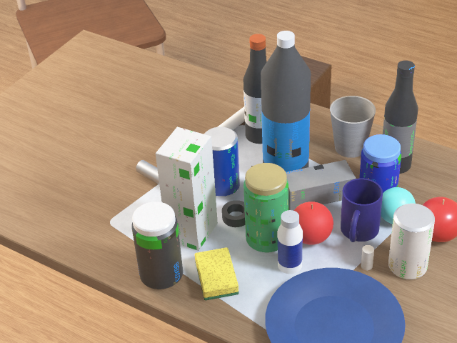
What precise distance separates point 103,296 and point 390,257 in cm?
141.7

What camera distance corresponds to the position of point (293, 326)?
1.425 m

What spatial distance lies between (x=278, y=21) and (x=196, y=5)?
1.299 feet

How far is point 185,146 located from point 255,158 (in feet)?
1.022

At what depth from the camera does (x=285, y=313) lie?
1.439 metres

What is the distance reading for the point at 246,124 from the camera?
176.6cm

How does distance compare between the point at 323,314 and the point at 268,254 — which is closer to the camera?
the point at 323,314

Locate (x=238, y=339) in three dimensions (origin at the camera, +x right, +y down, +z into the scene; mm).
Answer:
(17, 269, 1416)

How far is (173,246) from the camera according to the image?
1447 mm

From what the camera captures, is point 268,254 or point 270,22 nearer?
point 268,254

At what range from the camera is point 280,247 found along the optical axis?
1.483m

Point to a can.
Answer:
[225, 160]

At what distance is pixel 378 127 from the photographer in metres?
1.802

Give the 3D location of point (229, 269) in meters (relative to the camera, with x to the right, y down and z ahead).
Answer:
(0.002, 0.165, 1.498)

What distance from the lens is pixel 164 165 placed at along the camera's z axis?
1460 mm

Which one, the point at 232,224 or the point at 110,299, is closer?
the point at 232,224

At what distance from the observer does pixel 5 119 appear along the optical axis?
1.876 metres

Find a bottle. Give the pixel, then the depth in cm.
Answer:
(254, 88), 169.0 cm

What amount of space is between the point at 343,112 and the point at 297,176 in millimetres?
196
